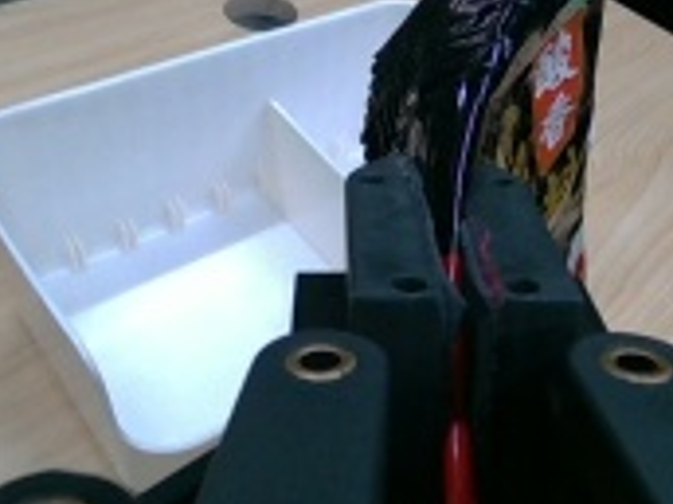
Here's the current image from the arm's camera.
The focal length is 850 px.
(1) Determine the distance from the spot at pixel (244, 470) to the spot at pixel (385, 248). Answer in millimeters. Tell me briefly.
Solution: About 34 millimetres apart.
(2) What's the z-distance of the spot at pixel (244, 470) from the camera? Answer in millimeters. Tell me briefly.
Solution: The camera is 61 millimetres from the spot at pixel (244, 470).
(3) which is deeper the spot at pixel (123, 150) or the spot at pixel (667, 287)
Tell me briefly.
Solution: The spot at pixel (667, 287) is further away.
